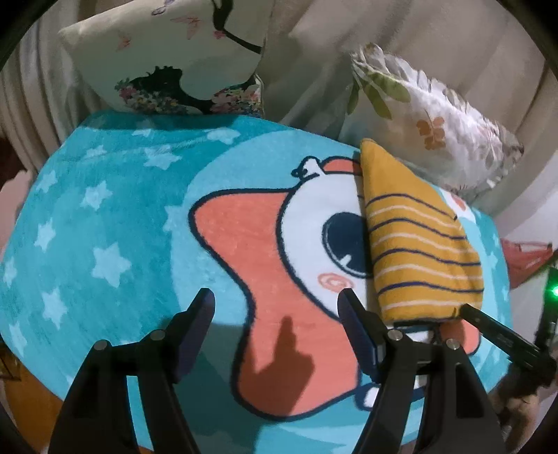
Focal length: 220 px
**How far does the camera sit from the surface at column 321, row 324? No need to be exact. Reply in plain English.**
Close to 8 inches.

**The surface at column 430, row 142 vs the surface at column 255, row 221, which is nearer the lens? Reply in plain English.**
The closer one is the surface at column 255, row 221.

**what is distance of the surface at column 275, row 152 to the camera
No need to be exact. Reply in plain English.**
12 inches, roughly.

